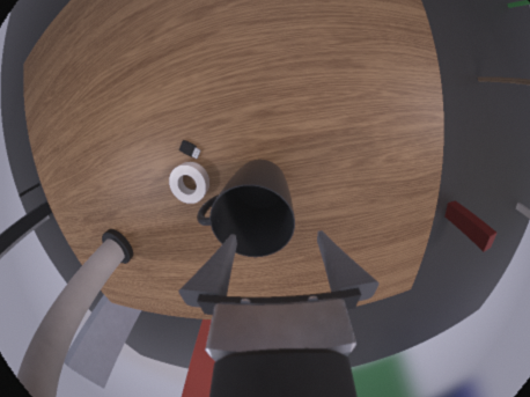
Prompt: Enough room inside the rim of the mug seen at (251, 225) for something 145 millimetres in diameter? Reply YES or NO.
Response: NO

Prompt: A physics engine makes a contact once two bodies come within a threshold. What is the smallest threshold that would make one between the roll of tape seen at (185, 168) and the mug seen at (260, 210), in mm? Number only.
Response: 19

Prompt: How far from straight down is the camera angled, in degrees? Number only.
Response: 26

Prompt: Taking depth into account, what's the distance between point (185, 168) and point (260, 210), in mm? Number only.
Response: 126

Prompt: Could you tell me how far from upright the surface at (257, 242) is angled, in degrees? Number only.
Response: 1

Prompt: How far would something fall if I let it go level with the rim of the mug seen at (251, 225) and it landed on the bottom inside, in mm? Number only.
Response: 103

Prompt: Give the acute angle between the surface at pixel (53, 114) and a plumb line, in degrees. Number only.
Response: 90

